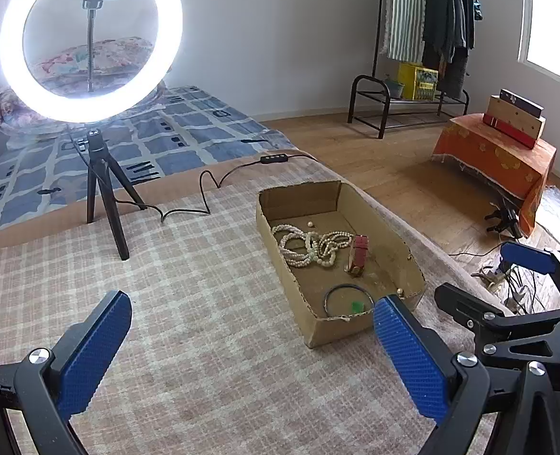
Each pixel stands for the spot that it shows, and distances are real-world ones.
[request] What's the as-the-crow-flies distance from the point at column 370, row 313 to the point at column 394, row 419?
[reply] It comes to 131 millimeters.
[request] Figure out the depth difference between the point at column 215, row 10 and the closer point at column 383, row 419
[reply] 1042 millimeters more distance.
[request] Less than 3900 millimeters from the camera: is that where the point at column 414, row 164 is?
[reply] yes
[request] Checking: how far is the point at column 370, row 313 from my camera right now?
[reply] 304 millimeters from the camera.
